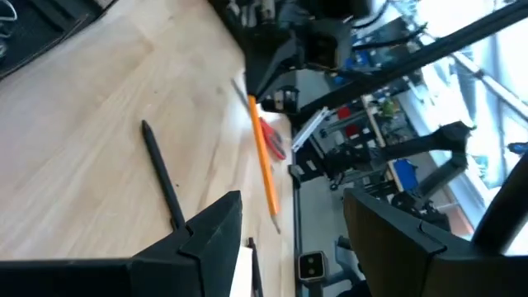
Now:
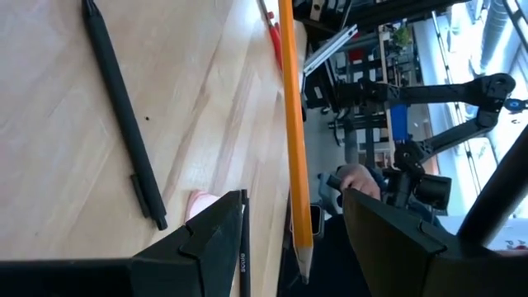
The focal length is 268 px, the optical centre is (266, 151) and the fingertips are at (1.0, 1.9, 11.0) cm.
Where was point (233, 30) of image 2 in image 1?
[228, 128]
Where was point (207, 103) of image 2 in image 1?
[215, 174]
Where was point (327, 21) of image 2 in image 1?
[287, 108]
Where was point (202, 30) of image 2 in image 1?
[207, 130]
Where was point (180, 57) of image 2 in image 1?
[194, 147]
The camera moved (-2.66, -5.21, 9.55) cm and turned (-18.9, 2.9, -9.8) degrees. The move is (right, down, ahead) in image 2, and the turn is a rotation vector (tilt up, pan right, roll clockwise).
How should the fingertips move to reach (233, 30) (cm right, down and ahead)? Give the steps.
Same point in image 1: (228, 128)
Lens distortion: small
Without the rotation = (228, 128) rotated by (18.9, -2.9, 9.8) degrees = (223, 24)
Disparity in x = 223 − 233 = -10 px
Pixels from centre = 223 − 266 = -43 px
Depth = (focal length × move right − pixels from centre × move ahead) ÷ disparity = (268 × (-2.66) − (-43) × 9.55) ÷ (-10) = (-712.88 − (-410.65)) ÷ (-10) = -302.23 ÷ (-10) = 30.2 cm
Right of the camera = (x − centre x) × depth ÷ focal length = (233 − 266) × 30.2 ÷ 268 = -3.7 cm
Down from the camera = (y − centre y) × depth ÷ focal length = (30 − 151) × 30.2 ÷ 268 = -13.6 cm
Offset = (right, down, depth) − fingertips = (-3.7, -13.6, 30.2) − (1.0, 1.9, 11.0) = (-4.7, -15.5, 19.2) cm
Between the fingers? no
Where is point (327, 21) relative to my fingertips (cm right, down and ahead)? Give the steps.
Same point in image 1: (287, 108)
Lens distortion: small
Without the rotation = (287, 108) rotated by (18.9, -2.9, 9.8) degrees = (291, 13)
Disparity in x = 291 − 327 = -36 px
Pixels from centre = 291 − 266 = 25 px
Depth = (focal length × move right − pixels from centre × move ahead) ÷ disparity = (268 × (-2.66) − 25 × 9.55) ÷ (-36) = (-712.88 − 238.75) ÷ (-36) = -951.63 ÷ (-36) = 26.4 cm
Right of the camera = (x − centre x) × depth ÷ focal length = (327 − 266) × 26.4 ÷ 268 = 6.0 cm
Down from the camera = (y − centre y) × depth ÷ focal length = (21 − 151) × 26.4 ÷ 268 = -12.8 cm
Offset = (right, down, depth) − fingertips = (6.0, -12.8, 26.4) − (1.0, 1.9, 11.0) = (5.0, -14.7, 15.4) cm
Between the fingers? no
